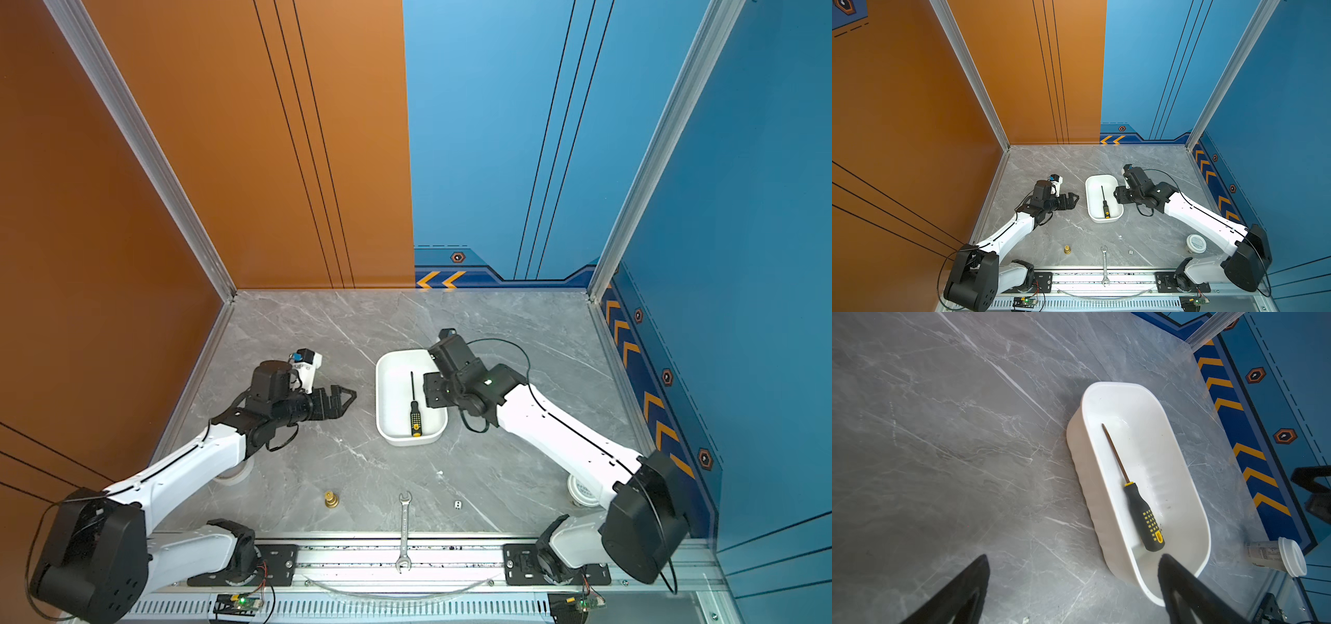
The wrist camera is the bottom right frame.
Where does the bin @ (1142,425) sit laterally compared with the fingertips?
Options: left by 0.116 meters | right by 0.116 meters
right by 0.116 meters

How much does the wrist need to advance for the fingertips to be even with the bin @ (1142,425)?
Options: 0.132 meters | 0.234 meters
0.234 meters

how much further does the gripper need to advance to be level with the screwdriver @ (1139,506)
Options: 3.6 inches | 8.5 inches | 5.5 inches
5.5 inches

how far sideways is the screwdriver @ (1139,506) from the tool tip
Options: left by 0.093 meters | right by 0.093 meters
right by 0.093 meters

